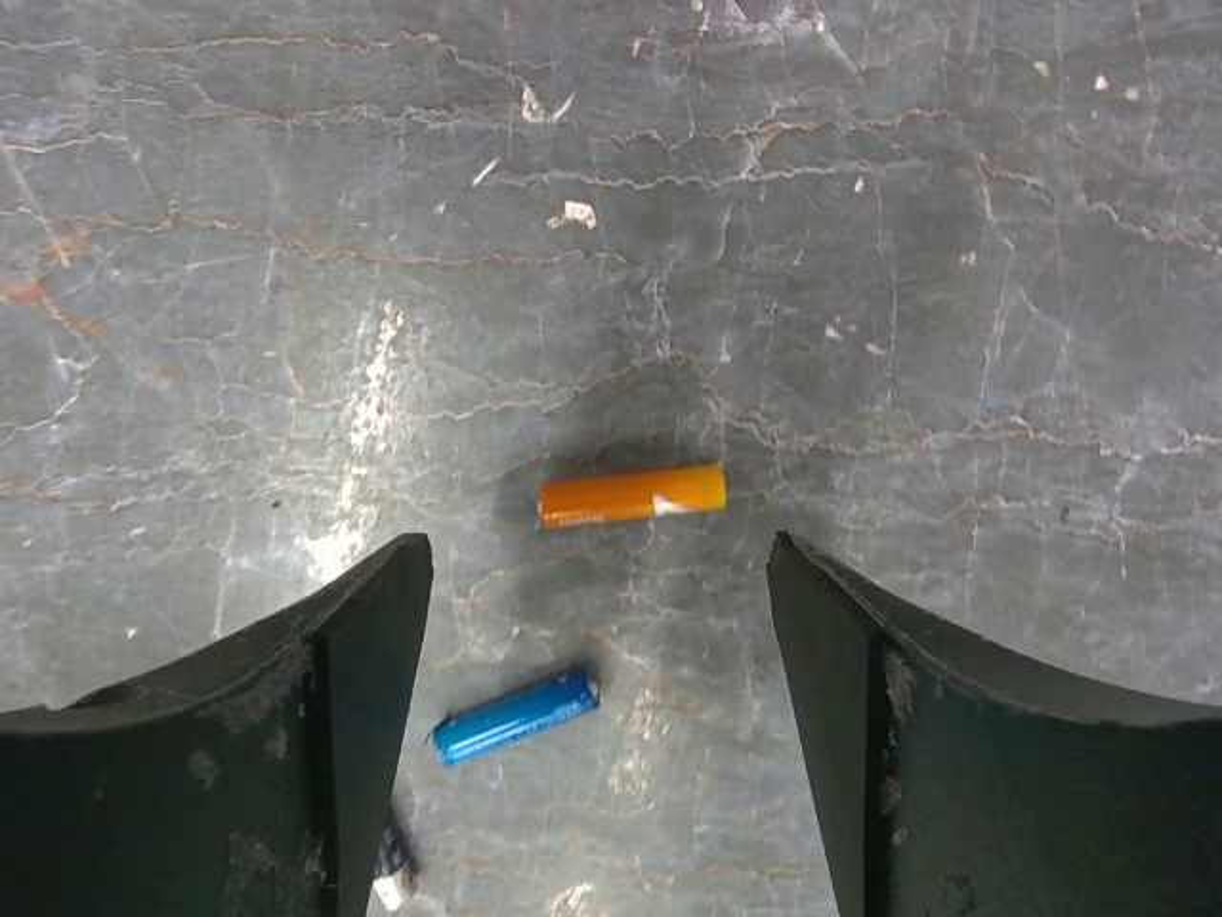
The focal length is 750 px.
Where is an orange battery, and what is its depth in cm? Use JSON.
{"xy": [646, 495], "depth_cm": 17.1}
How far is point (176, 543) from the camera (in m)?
0.19
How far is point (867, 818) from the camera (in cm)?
9.6
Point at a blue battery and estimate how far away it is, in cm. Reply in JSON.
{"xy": [554, 702], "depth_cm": 18.2}
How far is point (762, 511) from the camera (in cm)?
18.0
